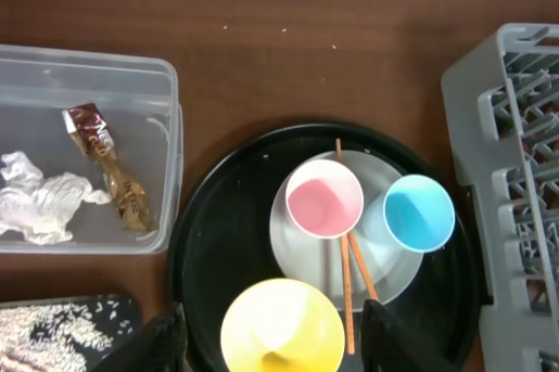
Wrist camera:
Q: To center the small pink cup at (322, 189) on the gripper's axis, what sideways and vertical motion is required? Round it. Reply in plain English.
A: Go 0.05 m to the right and 0.08 m down.
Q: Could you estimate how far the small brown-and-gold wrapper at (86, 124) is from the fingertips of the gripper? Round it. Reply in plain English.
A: Roughly 0.37 m.
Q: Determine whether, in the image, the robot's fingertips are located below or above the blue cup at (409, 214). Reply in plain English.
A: In the image, the robot's fingertips are below the blue cup at (409, 214).
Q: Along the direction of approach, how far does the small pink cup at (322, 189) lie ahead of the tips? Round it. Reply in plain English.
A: About 0.26 m.
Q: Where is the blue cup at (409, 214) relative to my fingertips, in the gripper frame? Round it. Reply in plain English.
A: The TCP reaches the blue cup at (409, 214) after a tool-frame translation of 0.15 m to the right, 0.12 m down and 0.28 m forward.
